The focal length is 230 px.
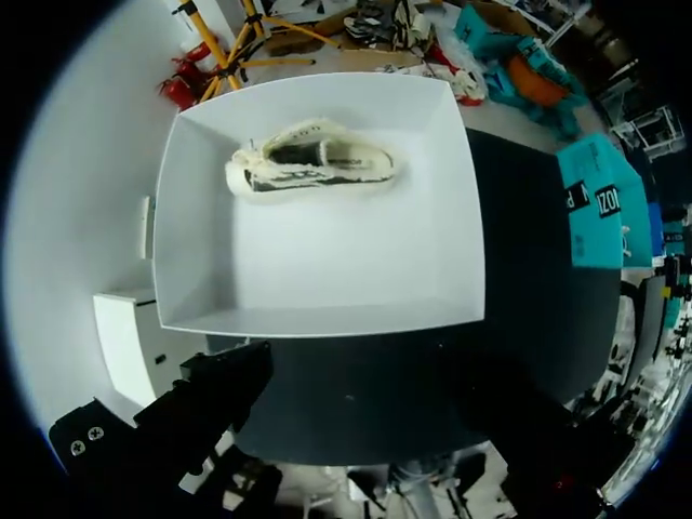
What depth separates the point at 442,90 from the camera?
214 mm

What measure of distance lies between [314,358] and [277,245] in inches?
7.41

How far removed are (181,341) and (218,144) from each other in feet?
4.085

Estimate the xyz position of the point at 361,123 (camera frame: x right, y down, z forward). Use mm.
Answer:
(16, -225, 314)

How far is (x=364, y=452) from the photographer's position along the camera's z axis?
1.150 ft

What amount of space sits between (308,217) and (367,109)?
0.187 meters

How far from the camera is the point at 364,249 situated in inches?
13.44

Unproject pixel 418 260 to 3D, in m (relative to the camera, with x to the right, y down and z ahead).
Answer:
(0.104, -0.008, 0.342)

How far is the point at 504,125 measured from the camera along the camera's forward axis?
1058 mm

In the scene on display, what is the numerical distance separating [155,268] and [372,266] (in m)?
0.307

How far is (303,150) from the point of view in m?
0.279

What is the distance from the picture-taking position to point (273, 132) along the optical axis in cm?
30.6

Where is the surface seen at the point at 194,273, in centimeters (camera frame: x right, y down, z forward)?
(-23.3, 1.1, 28.1)

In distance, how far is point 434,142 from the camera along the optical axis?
0.970 feet

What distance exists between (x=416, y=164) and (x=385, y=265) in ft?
0.570

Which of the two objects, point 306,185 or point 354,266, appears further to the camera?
point 354,266

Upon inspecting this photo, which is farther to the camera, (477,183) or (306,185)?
(477,183)

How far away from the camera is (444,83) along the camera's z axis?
0.202 meters

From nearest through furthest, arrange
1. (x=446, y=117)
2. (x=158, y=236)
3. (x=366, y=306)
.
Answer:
1. (x=158, y=236)
2. (x=446, y=117)
3. (x=366, y=306)

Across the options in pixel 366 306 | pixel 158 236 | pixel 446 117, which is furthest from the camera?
pixel 366 306

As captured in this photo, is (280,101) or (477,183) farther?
(477,183)

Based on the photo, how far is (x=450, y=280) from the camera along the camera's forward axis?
295 millimetres
